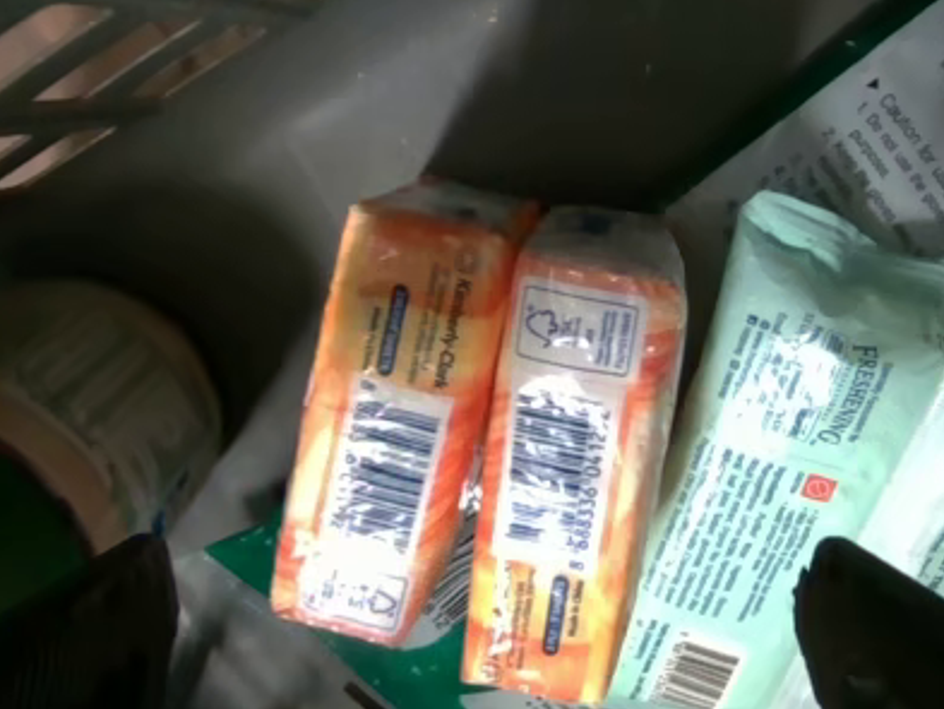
Looking down the gripper's axis, the fingertips are behind the printed barcode at (700, 669) by 4cm.
Relative to where the jaws point in the wrist view, the printed barcode at (700, 669) is 7cm down.
Measured against the claw, the printed barcode at (700, 669) lies right.
